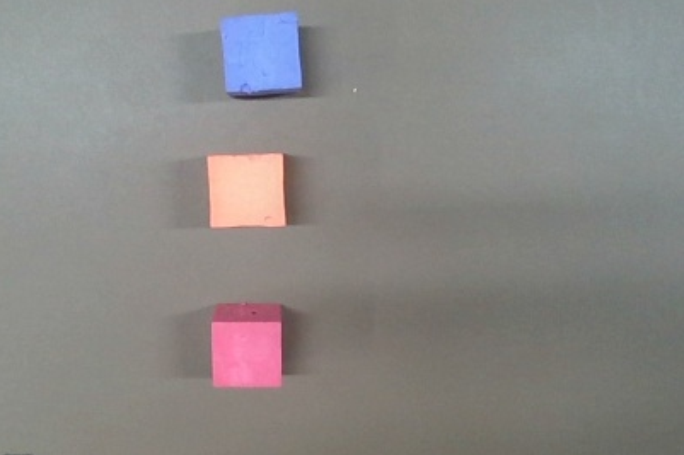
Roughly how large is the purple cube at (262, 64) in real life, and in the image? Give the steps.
True size ≈ 6.4 cm
Endpoints: (259, 15), (264, 96)
Size in pixels = √((264 - 259)² + (96 - 15)²) = 81 px
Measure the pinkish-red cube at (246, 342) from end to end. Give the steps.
True size ≈ 7.5 cm
Endpoints: (246, 304), (246, 387)
Size in pixels = 387 - 304 = 83 px
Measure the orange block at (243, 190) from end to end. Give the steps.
True size ≈ 6.3 cm
Endpoints: (208, 190), (285, 190)
Size in pixels = 285 - 208 = 77 px
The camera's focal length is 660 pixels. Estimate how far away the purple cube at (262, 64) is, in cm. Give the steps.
Distance = focal length · true size / size in pixels = 660 · 6.4 / 81 = 52.1 cm
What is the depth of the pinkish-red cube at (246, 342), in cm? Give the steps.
Distance = focal length · true size / size in pixels = 660 · 7.5 / 83 = 59.6 cm
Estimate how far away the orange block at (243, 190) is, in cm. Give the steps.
Distance = focal length · true size / size in pixels = 660 · 6.3 / 77 = 54.0 cm
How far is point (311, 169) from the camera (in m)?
0.603
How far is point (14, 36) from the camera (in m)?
0.581
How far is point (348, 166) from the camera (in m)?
0.603
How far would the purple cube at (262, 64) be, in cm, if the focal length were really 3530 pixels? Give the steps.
Distance = focal length · true size / size in pixels = 3530 · 6.4 / 81 = 278.9 cm
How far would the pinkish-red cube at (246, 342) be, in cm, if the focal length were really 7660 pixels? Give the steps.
Distance = focal length · true size / size in pixels = 7660 · 7.5 / 83 = 692.2 cm
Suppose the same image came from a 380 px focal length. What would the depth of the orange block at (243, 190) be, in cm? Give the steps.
Distance = focal length · true size / size in pixels = 380 · 6.3 / 77 = 31.1 cm
